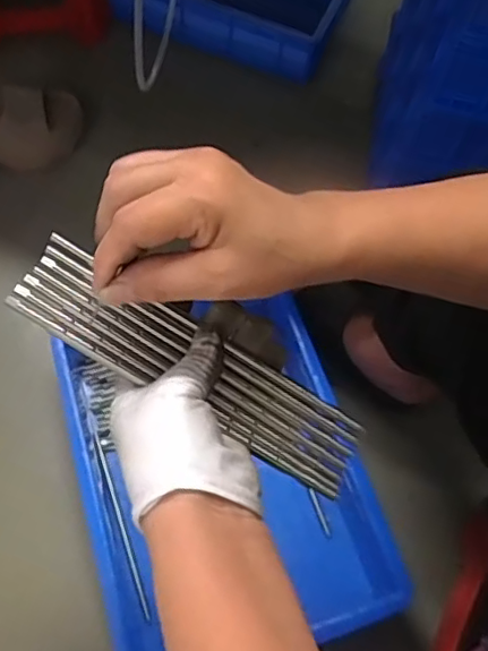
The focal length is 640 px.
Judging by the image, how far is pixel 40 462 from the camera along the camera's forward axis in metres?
0.869

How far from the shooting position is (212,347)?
0.371 metres

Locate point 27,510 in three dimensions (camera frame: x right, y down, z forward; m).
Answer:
(-0.278, 0.225, 0.851)

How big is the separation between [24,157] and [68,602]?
23.81 inches

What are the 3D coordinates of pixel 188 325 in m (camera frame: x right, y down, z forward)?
(-0.034, -0.004, 0.386)

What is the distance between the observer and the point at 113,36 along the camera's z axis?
3.400 ft

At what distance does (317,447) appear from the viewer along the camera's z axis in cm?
40.3

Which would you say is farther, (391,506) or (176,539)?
(391,506)

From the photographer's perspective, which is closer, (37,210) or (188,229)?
(188,229)

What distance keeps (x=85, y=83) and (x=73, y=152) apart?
0.207 meters

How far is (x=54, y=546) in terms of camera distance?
84.5 cm

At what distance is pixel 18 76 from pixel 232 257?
933 millimetres

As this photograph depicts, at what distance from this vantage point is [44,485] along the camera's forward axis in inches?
33.99

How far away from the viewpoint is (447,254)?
35.6cm

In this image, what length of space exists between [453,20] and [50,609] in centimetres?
80.0

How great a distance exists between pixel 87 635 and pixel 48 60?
86.5 centimetres

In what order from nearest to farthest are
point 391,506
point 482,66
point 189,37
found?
point 482,66 < point 391,506 < point 189,37

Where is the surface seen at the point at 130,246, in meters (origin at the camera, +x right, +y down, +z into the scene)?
(-0.055, -0.040, 0.301)

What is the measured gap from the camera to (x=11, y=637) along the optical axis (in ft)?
2.589

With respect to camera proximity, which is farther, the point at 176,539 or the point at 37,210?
the point at 37,210

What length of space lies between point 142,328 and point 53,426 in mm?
559

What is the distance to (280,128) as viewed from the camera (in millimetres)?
956

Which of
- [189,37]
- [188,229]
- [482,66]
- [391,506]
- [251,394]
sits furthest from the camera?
[189,37]
